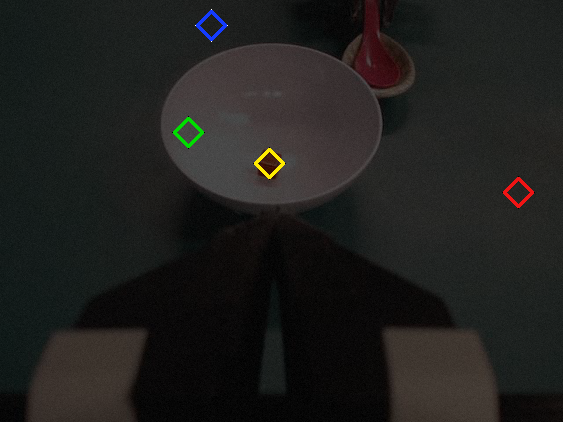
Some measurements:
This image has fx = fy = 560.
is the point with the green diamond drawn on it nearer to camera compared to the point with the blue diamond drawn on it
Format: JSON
{"value": true}
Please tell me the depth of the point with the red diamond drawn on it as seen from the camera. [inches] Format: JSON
{"value_in": 16.8}
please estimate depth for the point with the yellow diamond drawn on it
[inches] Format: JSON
{"value_in": 16.1}
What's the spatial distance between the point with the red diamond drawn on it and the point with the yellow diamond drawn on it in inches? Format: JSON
{"value_in": 7.6}
